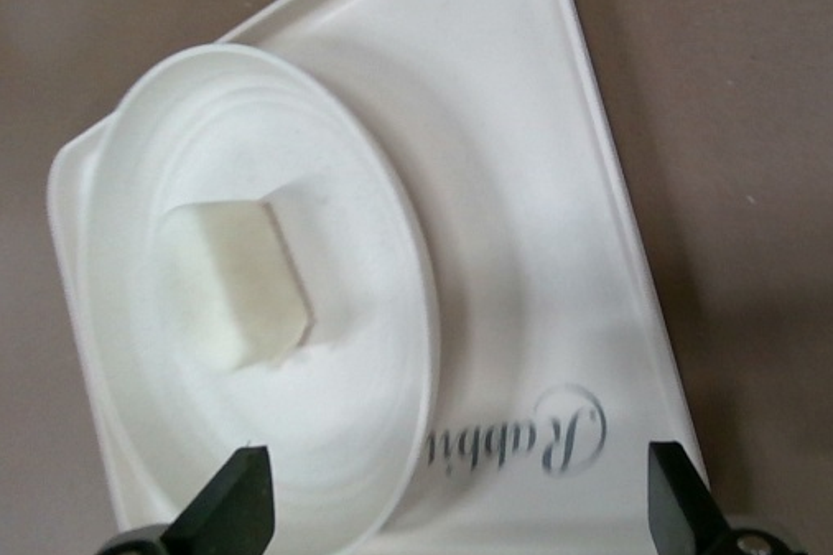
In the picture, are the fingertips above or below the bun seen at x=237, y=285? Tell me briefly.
In the picture, the fingertips are below the bun seen at x=237, y=285.
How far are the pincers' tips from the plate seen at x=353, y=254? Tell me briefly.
The fingertips are 10.2cm from the plate seen at x=353, y=254.
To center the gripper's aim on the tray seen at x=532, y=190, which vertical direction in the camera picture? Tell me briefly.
Should be up.
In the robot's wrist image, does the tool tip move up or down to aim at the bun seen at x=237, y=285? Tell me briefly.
Up, as the camera sees it.
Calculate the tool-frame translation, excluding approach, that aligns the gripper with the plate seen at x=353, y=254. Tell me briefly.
It's 4.5cm left and 3.9cm up in the gripper's frame.
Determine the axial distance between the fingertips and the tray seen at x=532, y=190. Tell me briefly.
About 4.5cm along the axis.
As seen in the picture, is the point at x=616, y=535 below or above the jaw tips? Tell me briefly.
In the picture, the point at x=616, y=535 is below the jaw tips.
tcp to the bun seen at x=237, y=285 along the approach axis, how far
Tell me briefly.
Still 6.5cm.
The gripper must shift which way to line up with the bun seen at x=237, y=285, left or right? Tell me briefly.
Left, no doubt.
